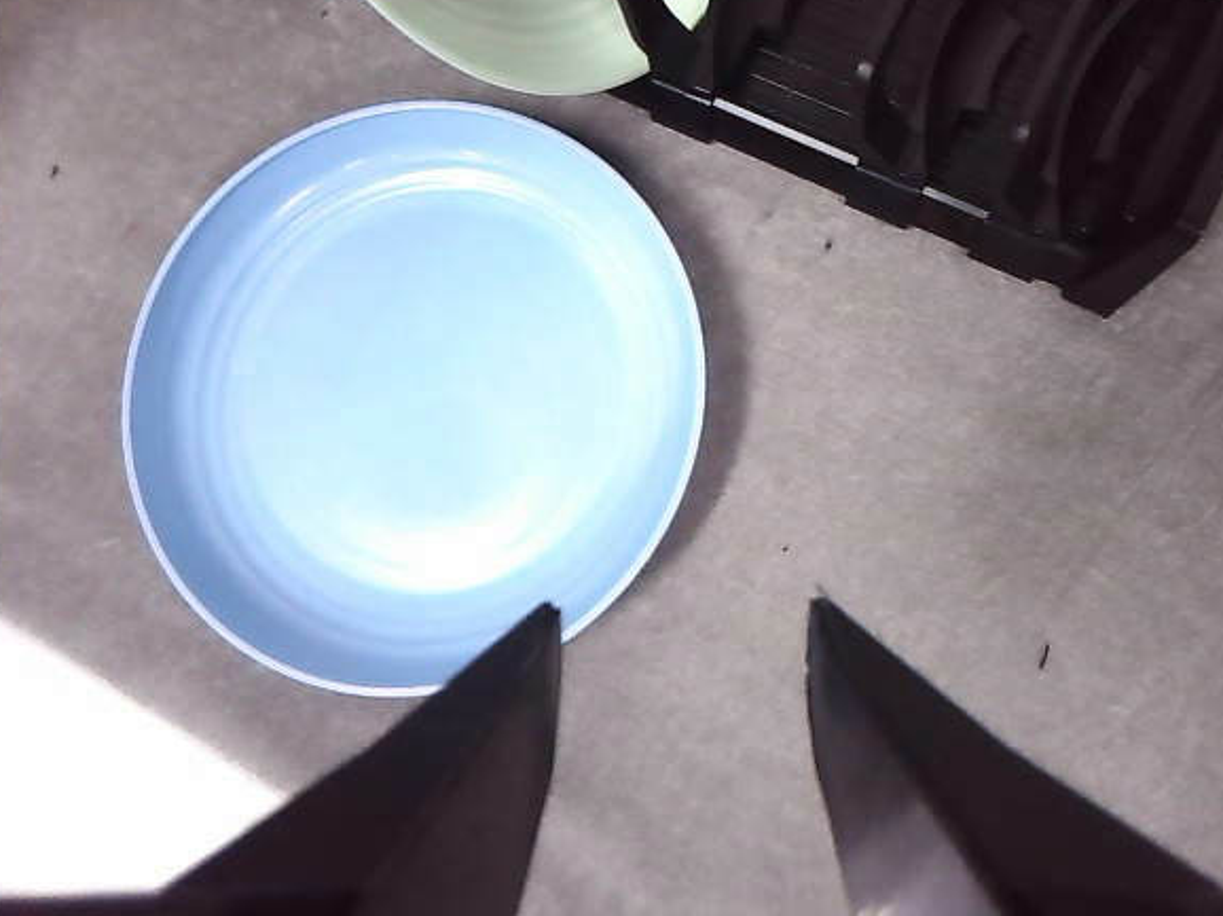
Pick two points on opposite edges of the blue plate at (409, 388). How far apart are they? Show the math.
Physical size ≈ 19.9 cm
Edge pixels: (133, 497), (690, 289)
Size in the image = √((690 − 133)² + (497 − 289)²) = 595 px
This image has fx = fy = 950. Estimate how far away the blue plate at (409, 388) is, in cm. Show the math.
Depth = focal length × physical size / size in the image = 950 × 19.9 / 595 = 31.8 cm
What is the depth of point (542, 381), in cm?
33.6
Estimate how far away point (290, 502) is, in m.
0.335
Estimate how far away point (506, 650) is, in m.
0.106
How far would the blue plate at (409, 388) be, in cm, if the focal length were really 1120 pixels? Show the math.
Depth = focal length × physical size / size in the image = 1120 × 19.9 / 595 = 37.5 cm
